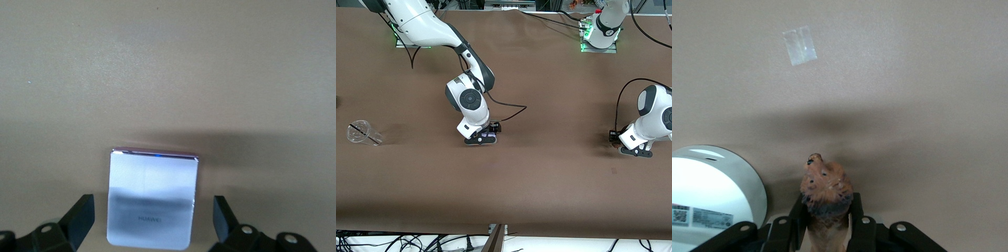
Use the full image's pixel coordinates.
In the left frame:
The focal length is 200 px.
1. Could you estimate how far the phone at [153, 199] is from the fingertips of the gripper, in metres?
0.013 metres
